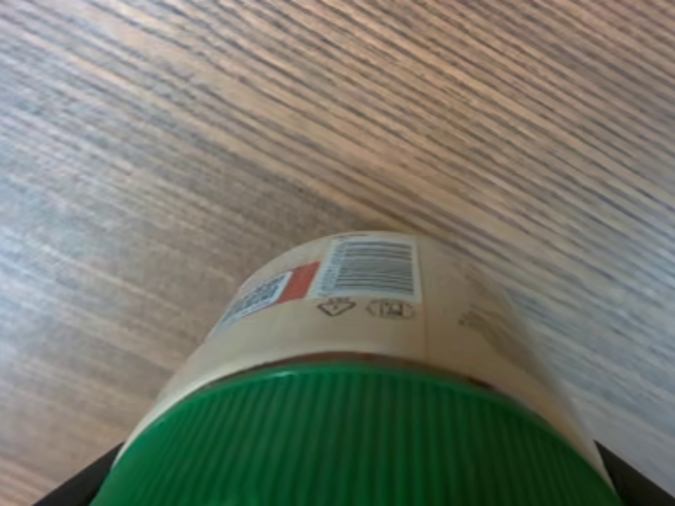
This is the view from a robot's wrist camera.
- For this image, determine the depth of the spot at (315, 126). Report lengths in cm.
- Approx. 13.7cm
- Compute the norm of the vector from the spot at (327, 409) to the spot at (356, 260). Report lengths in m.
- Approx. 0.054m
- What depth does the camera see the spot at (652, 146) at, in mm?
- Approx. 133mm
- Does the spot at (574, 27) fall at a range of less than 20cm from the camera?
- Yes
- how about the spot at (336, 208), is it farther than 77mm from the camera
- Yes
